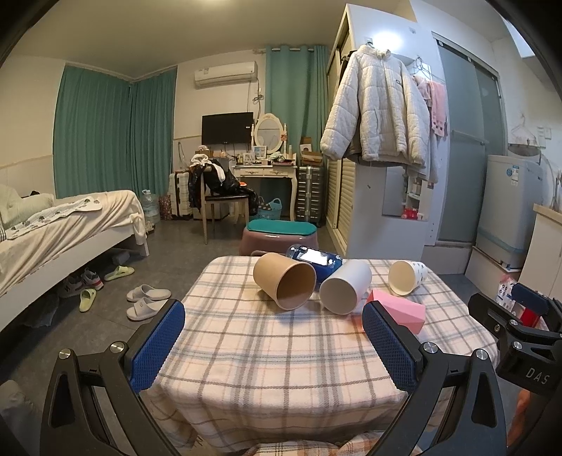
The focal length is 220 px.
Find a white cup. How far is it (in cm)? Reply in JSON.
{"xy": [406, 276], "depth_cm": 37.3}
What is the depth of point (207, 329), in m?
0.308
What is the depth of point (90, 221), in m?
1.022
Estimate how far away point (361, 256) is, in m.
1.394
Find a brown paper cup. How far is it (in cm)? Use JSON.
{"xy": [272, 279], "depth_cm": 34.7}
